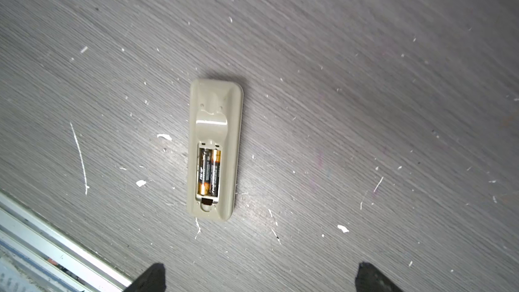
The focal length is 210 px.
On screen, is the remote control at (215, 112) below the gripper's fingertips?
no
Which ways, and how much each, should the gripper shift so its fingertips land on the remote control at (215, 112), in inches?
left: 1.6 inches, up: 1.4 inches, forward: 4.9 inches
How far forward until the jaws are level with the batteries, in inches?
4.6 inches
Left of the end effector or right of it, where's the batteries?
left
